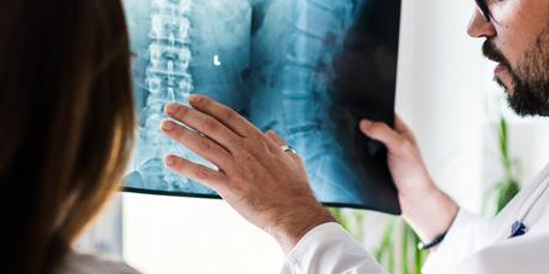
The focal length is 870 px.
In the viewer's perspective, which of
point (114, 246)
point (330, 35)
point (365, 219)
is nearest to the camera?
point (330, 35)

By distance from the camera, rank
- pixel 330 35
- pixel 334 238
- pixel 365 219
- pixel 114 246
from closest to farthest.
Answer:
1. pixel 334 238
2. pixel 330 35
3. pixel 114 246
4. pixel 365 219

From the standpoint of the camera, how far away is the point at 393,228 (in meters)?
2.44

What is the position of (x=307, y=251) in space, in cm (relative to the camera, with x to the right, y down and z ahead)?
(5, 16, 121)

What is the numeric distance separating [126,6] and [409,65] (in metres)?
1.46

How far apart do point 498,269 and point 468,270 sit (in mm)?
37

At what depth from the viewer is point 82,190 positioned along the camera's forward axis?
71 cm

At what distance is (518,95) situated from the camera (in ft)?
4.32

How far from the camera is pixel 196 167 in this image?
123 centimetres

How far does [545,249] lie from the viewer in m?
1.02

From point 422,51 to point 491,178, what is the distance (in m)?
0.43

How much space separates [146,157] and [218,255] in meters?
1.06

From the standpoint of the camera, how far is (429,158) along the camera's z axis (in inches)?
101

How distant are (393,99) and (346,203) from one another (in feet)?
0.68

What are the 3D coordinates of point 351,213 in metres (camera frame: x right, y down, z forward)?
(0.21, 0.21, 2.40)

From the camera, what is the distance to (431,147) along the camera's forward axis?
8.35 feet

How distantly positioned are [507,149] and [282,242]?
1.23 m

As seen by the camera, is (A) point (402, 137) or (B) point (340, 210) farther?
(B) point (340, 210)

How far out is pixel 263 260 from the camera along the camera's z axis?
2396 mm

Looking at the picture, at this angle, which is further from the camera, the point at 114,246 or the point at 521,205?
the point at 114,246

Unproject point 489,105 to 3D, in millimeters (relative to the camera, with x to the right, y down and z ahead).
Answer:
(581, -85, 2357)

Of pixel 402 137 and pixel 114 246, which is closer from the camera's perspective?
pixel 402 137

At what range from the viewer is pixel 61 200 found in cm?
68
